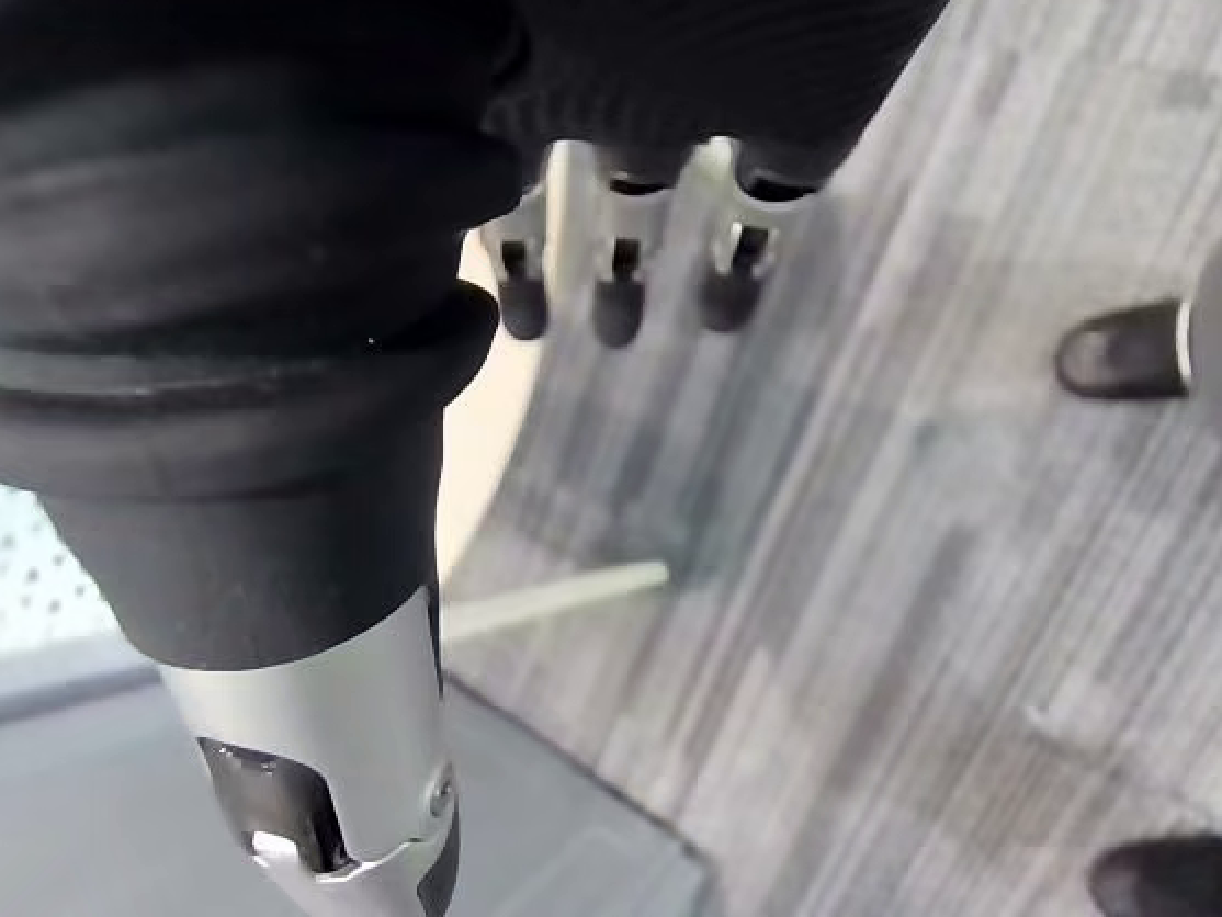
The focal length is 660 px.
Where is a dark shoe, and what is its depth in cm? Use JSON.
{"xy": [1122, 345], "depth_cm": 47.3}
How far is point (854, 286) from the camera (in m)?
0.607
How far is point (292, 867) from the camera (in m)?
0.086
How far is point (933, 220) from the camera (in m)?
0.572
